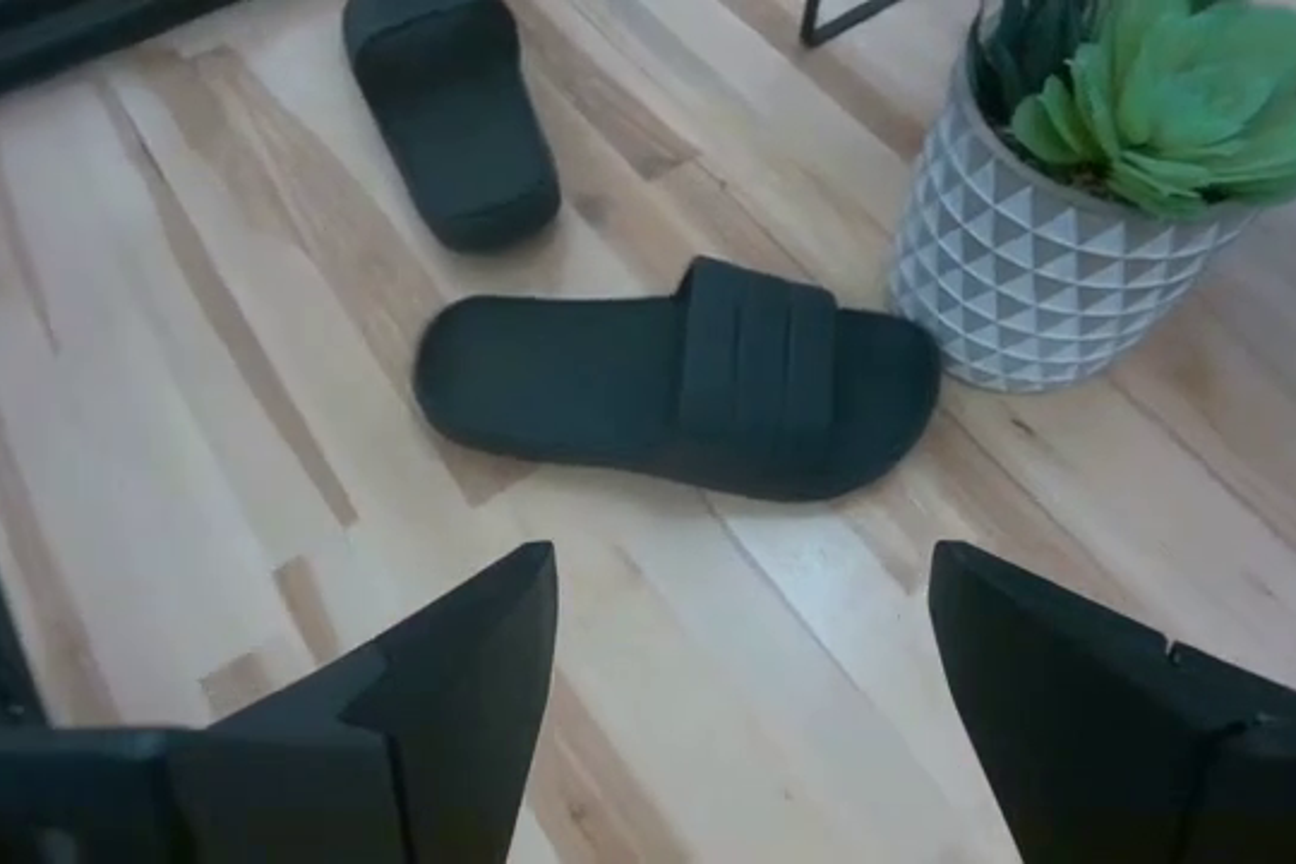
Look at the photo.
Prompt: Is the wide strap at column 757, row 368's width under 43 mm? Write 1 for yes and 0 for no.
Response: 0

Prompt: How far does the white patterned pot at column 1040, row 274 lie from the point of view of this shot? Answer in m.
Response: ~0.306 m

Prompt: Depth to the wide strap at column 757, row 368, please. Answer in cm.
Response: ~32.4 cm

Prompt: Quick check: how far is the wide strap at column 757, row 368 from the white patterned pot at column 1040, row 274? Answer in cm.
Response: ~11.7 cm

